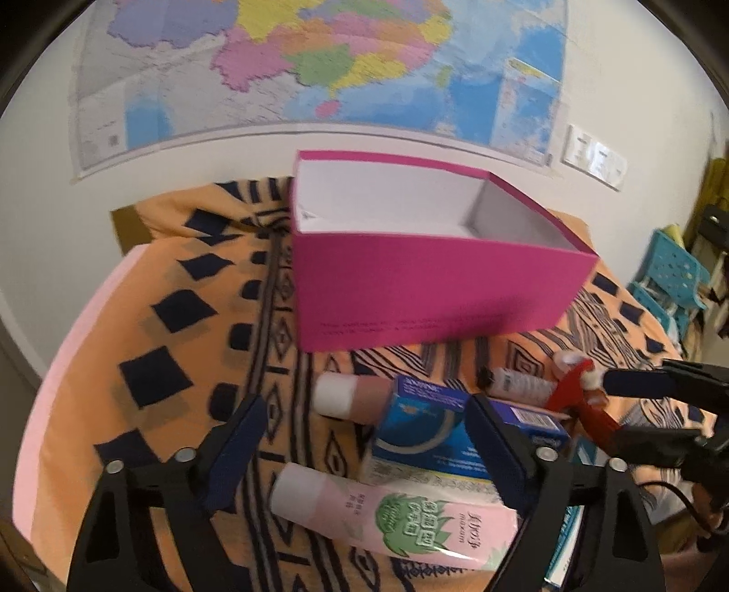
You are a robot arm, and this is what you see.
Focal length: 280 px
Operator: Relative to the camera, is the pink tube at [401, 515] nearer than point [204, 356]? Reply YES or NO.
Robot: YES
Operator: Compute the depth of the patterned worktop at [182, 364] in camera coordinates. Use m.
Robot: 0.191 m, roughly.
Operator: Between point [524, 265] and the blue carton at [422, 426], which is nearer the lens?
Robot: The blue carton at [422, 426], by the look of it.
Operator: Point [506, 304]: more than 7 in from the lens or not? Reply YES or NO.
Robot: YES
